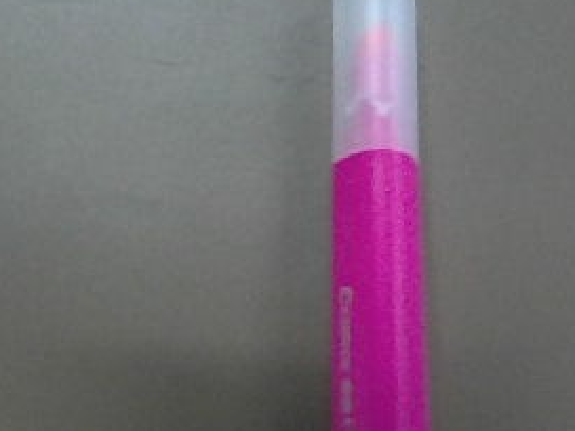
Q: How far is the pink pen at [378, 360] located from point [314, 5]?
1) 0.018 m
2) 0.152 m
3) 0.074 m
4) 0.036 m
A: 3)
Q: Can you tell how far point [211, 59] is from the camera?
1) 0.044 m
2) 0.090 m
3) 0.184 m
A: 3)
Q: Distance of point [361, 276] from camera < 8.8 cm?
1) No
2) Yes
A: 1)
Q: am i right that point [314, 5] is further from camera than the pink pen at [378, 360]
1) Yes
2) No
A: 1)
